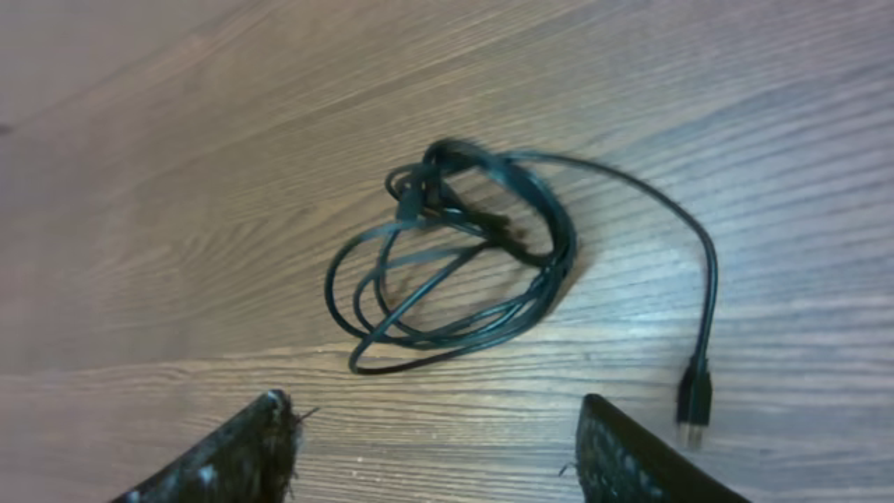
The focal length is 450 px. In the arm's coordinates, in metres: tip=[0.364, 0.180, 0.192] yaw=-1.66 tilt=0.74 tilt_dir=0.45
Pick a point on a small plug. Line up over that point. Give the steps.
Small plug: at (693, 396)
Spot straight below the gripper: (583, 363)
Offset right in the image ≈ 0.058 m
Offset up in the image ≈ -0.016 m
Image right, in the arm's axes = (cos(yaw), sin(yaw)) = (cos(-1.66), sin(-1.66)) = (-0.089, -0.996)
Image up, in the arm's axes = (-sin(yaw), cos(yaw)) = (0.996, -0.089)
Move = offset right * image right + offset up * image up = 0.058 * (-0.089, -0.996) + (-0.016) * (0.996, -0.089) = (-0.021, -0.056) m
New position = tip + move = (0.364, 0.180) + (-0.021, -0.056) = (0.343, 0.124) m
Length of the move = sqrt((-0.021)^2 + (-0.056)^2) = 0.060 m
Lined up before moving (within 0.02 m)? 0.060 >= 0.02, so no
